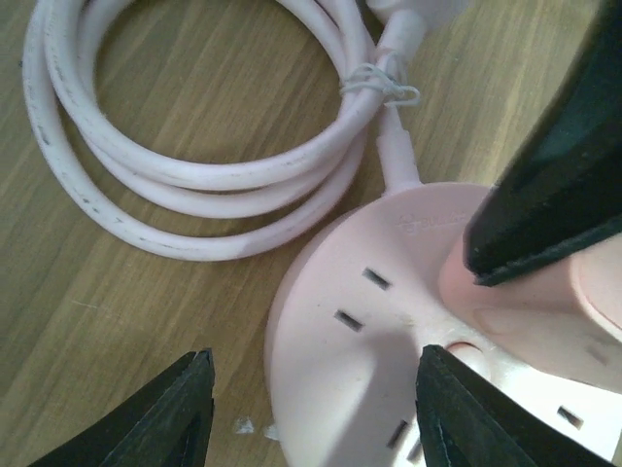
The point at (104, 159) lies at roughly 10.8 cm from the camera.
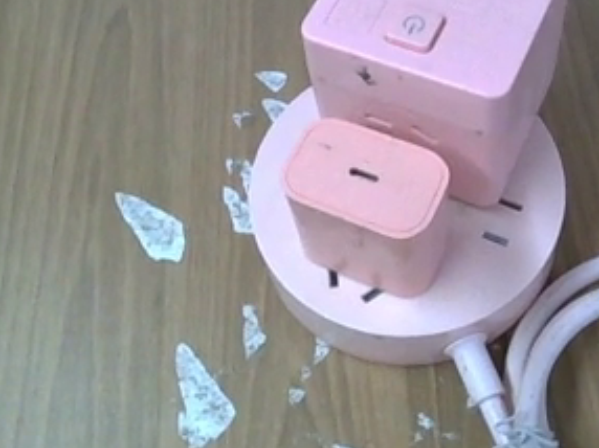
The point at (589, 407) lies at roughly 25.0 cm from the camera.
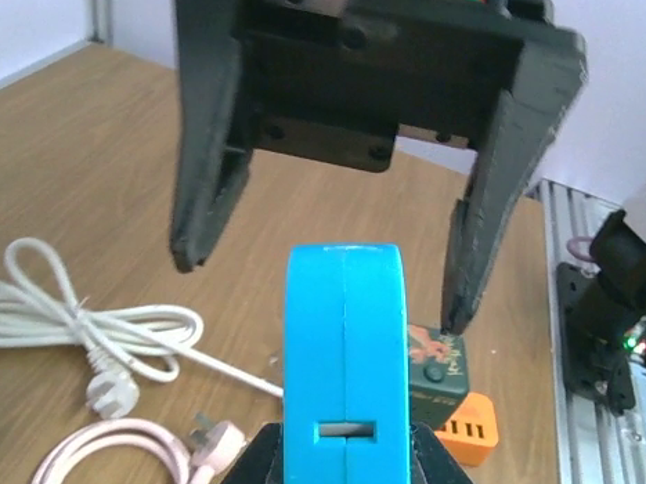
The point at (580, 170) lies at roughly 80.5 cm from the camera.
